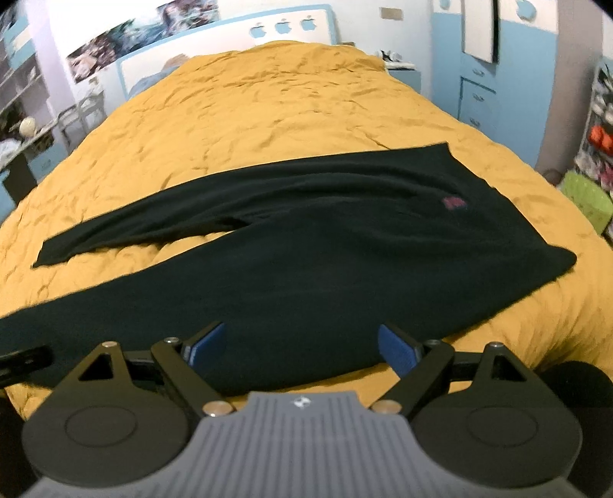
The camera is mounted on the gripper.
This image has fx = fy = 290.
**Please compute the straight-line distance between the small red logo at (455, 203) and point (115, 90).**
226.3 cm

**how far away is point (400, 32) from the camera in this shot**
151.4 cm

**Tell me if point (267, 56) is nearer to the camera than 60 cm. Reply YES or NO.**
NO

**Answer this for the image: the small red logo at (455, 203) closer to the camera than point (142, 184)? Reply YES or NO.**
YES

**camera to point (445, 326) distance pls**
20.4 cm

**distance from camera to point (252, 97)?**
104.6 cm

